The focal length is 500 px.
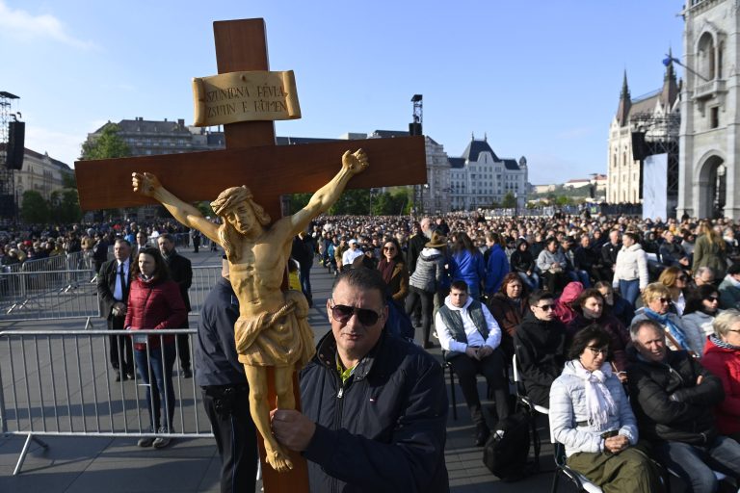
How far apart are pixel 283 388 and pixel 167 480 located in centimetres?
293

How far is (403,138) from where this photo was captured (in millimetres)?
1991

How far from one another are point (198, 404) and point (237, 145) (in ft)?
14.6

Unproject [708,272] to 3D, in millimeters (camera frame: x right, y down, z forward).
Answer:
(4596, 360, 6812)

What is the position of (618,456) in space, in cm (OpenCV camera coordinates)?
(159, 135, 322)

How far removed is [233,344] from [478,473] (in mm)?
2341

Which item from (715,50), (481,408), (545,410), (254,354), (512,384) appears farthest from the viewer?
(715,50)

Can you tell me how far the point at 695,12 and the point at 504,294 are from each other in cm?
4068

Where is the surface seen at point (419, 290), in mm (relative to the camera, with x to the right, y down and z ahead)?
(782, 691, 7914)

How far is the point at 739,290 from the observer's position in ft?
21.5

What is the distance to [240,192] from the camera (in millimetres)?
1790

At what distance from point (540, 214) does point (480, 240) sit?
49.8 m

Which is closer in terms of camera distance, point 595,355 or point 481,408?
point 595,355

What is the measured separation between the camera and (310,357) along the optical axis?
179 centimetres

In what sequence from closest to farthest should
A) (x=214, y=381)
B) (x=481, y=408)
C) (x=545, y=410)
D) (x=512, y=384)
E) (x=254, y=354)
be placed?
(x=254, y=354), (x=214, y=381), (x=545, y=410), (x=481, y=408), (x=512, y=384)

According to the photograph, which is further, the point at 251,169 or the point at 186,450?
the point at 186,450

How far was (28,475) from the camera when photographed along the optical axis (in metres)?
4.14

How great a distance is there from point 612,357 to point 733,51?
38770 mm

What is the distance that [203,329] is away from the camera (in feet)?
10.7

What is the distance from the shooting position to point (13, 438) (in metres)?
4.84

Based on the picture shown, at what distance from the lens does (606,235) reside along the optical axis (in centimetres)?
1488

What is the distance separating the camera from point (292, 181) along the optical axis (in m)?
1.97

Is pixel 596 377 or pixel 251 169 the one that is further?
pixel 596 377
